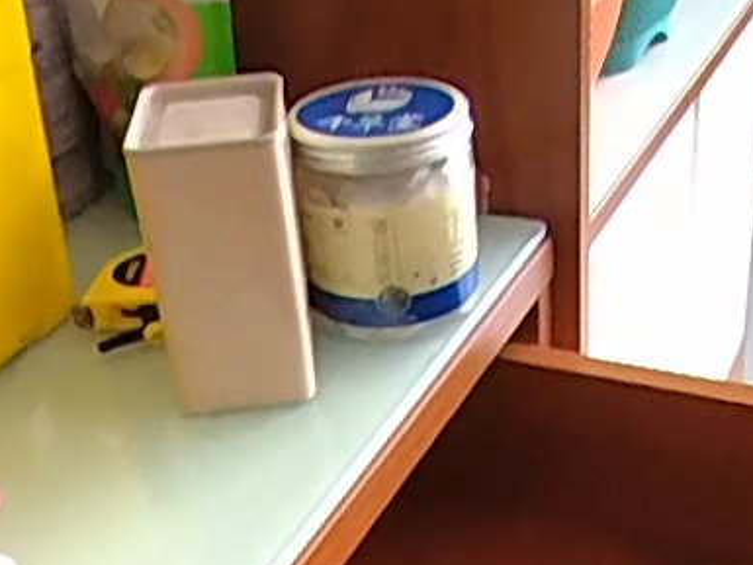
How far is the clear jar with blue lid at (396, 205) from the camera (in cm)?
54.6
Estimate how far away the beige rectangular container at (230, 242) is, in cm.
50.4
